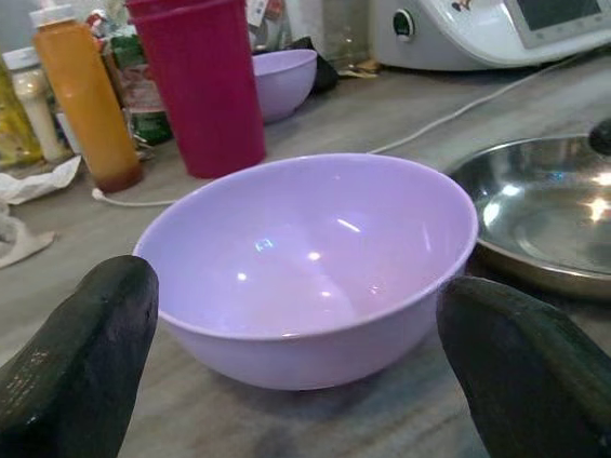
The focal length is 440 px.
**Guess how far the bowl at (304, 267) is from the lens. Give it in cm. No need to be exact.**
25 centimetres or so.

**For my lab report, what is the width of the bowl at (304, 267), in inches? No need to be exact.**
Around 5 inches, I'd say.

